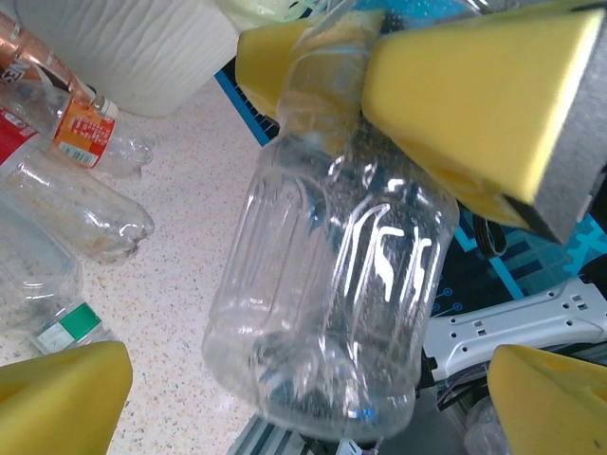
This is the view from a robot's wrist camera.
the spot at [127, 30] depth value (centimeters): 37.8
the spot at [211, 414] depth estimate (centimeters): 35.1
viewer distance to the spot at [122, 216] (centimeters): 31.8
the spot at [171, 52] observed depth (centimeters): 40.0
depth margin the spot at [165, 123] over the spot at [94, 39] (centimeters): 13.4
